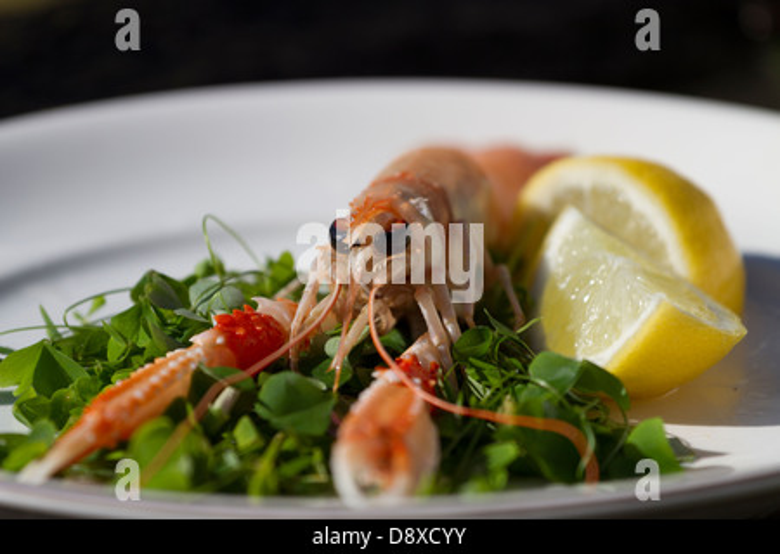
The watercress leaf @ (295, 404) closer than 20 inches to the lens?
Yep.
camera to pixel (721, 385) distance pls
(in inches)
13.0 inches.
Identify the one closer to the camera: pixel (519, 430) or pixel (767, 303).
Pixel (519, 430).
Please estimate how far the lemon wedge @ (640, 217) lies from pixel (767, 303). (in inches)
1.6 inches.
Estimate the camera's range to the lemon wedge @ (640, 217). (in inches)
14.6 inches.
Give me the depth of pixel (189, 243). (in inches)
16.9 inches.
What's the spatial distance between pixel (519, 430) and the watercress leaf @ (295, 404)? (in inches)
1.8 inches.
